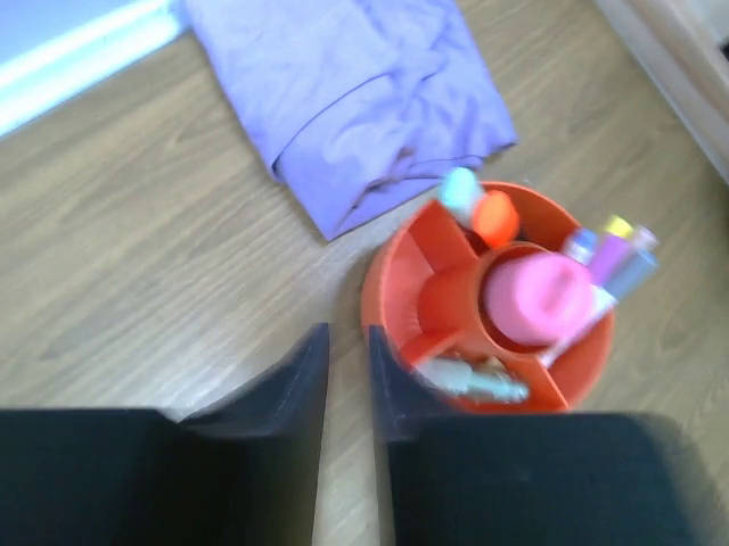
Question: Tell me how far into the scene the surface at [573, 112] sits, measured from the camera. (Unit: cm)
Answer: 40.4 centimetres

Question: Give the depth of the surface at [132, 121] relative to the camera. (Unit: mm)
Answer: 323 millimetres

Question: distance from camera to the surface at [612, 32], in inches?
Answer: 16.7 inches

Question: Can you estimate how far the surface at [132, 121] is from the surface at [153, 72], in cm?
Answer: 4.2 centimetres

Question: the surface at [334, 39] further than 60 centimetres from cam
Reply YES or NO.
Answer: NO

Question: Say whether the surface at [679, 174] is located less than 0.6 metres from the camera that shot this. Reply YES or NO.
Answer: YES

